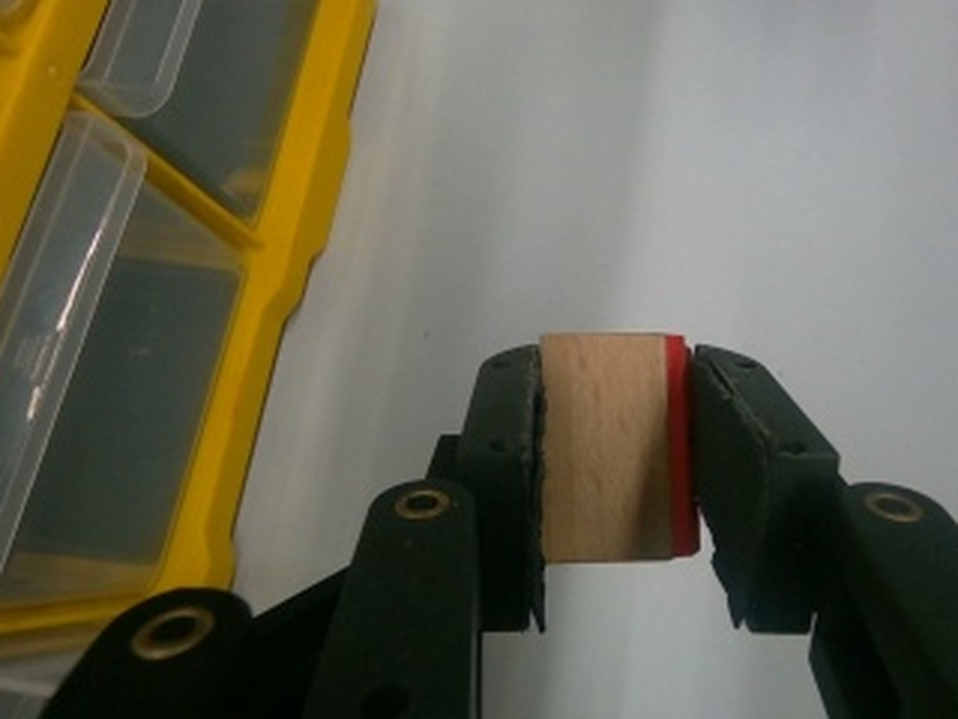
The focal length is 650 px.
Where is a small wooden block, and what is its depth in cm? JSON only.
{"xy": [615, 507], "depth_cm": 8.5}
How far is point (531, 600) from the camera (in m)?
0.075
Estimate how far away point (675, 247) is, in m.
0.240
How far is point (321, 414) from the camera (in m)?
0.239
